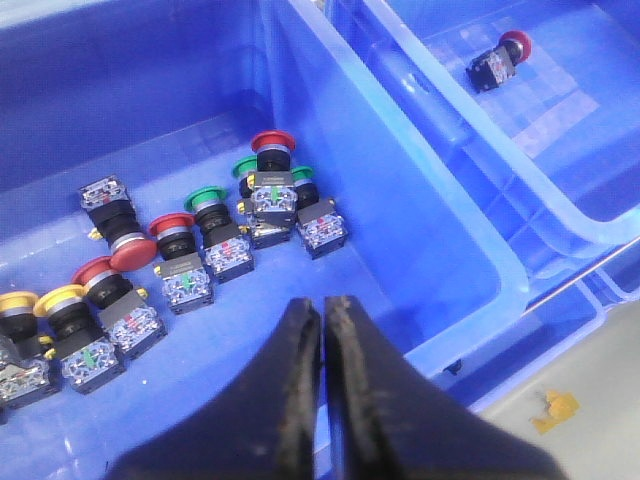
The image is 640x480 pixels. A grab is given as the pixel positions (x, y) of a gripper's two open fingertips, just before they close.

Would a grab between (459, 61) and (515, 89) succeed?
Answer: Yes

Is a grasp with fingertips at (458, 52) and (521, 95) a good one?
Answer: Yes

